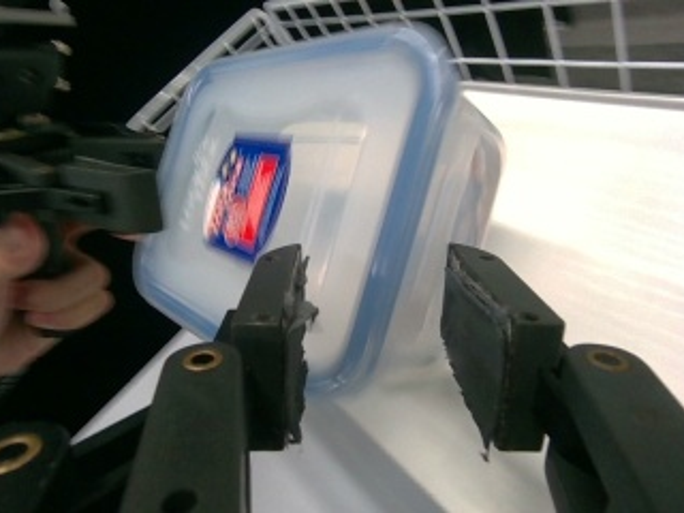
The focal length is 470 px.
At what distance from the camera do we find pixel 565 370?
69mm

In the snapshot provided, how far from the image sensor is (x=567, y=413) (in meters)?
0.07

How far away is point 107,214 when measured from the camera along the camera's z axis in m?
0.17

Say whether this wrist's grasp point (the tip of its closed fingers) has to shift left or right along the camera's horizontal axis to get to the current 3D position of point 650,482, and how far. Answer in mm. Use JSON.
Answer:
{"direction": "right", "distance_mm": 25}

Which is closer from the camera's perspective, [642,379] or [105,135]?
[642,379]

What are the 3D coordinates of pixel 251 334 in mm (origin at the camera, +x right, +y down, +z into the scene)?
(-13, 11, 67)

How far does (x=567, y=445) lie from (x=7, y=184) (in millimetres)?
209

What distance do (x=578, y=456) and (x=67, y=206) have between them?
181 millimetres

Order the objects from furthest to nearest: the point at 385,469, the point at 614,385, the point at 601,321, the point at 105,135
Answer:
1. the point at 385,469
2. the point at 601,321
3. the point at 105,135
4. the point at 614,385

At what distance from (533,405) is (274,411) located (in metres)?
0.04

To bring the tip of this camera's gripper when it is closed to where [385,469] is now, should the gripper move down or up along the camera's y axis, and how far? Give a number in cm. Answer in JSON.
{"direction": "down", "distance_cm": 14.7}

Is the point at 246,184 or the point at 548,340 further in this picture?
the point at 246,184

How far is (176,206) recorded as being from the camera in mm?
204

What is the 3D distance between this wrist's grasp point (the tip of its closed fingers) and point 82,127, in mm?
201

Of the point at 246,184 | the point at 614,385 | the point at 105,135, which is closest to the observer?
the point at 614,385

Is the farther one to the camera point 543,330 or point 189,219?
point 189,219

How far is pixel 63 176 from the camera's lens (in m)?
0.17

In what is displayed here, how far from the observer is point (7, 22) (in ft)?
0.68

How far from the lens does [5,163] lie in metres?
0.18

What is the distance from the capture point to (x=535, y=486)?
277 mm

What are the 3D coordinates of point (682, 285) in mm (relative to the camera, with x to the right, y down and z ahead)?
(197, 17, 269)

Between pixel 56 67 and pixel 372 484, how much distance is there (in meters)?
0.33

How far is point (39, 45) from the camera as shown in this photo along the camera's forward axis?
0.22 meters

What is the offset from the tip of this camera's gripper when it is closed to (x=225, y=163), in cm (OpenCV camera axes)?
(-5.3, -4.3, 7.1)

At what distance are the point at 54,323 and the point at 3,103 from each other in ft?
0.35

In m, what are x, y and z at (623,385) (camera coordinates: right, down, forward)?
(0.038, 0.017, 0.063)

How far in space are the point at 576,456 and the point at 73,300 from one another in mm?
236
